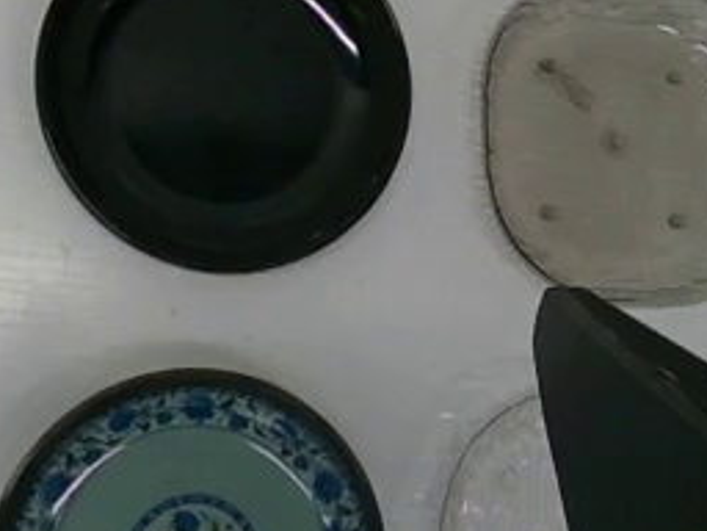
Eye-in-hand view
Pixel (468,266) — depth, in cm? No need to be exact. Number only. 46
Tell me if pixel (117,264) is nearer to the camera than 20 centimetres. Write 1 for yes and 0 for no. 0
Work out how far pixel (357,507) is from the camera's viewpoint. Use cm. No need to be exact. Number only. 43
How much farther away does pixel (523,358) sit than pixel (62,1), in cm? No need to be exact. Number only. 6
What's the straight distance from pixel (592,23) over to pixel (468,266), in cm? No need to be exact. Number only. 13
